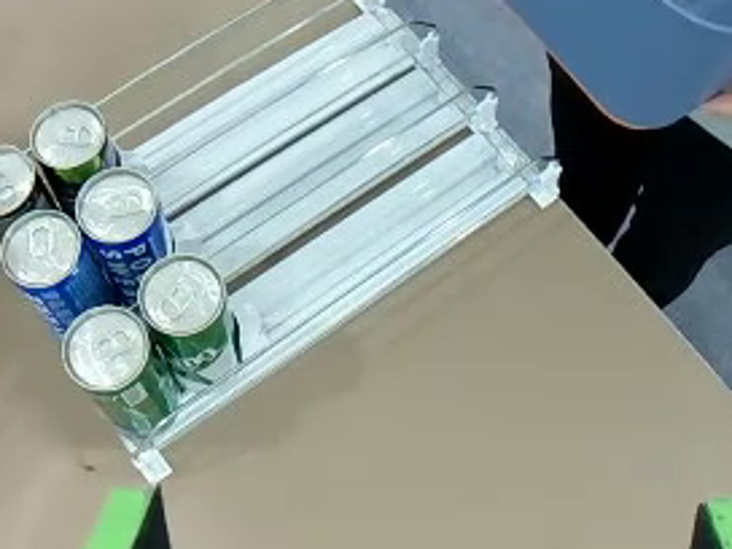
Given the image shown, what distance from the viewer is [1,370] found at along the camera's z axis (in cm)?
68.7

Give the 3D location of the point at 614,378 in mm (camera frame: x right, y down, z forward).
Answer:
(183, 77, 698)

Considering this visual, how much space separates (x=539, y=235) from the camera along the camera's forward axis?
2.425 feet

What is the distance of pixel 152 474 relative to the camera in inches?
25.75

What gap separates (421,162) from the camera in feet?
2.481

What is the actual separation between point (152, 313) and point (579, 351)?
322 millimetres

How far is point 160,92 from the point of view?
0.774 m

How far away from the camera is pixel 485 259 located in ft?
2.395

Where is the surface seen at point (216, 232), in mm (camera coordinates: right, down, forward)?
(-113, -31, 726)

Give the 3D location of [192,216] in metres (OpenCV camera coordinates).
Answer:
(-0.133, -0.044, 0.730)

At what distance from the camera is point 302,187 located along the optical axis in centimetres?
74.4

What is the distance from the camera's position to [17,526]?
0.645 metres

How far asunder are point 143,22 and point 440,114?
0.881 ft

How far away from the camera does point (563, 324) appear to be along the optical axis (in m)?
0.713
